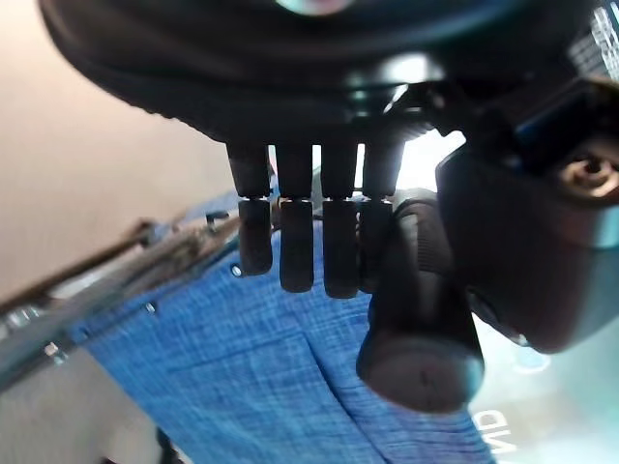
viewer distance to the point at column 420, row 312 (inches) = 3
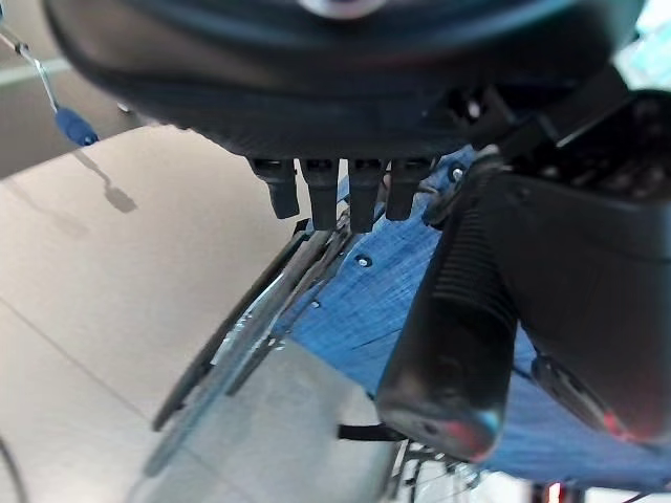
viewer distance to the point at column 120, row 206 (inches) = 29
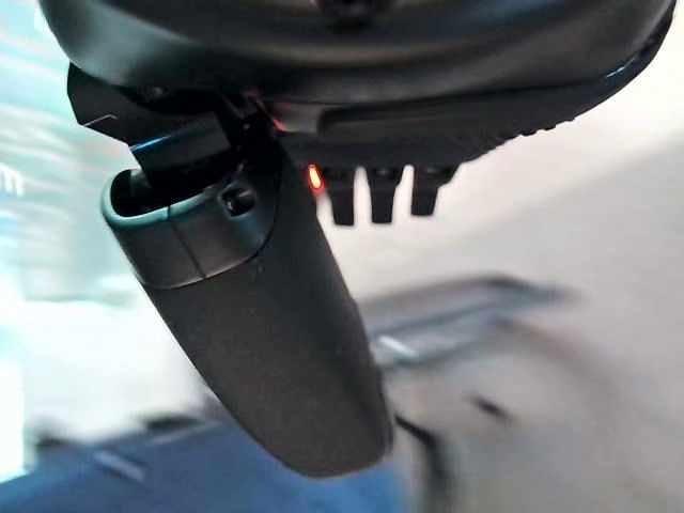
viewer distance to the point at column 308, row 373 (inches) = 3
